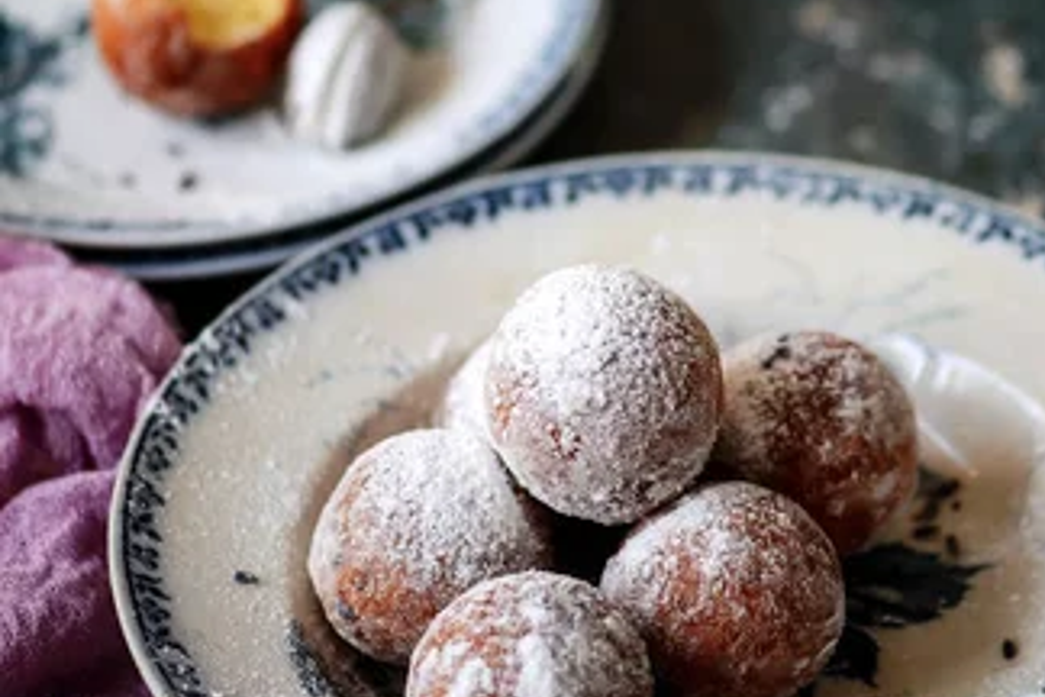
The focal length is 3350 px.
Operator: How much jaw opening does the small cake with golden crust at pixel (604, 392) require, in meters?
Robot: 0.046 meters
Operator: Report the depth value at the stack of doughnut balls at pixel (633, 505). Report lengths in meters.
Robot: 0.602 meters
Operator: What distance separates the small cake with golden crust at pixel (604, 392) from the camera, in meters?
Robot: 0.596 meters
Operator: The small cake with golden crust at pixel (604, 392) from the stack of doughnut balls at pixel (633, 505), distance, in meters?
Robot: 0.023 meters
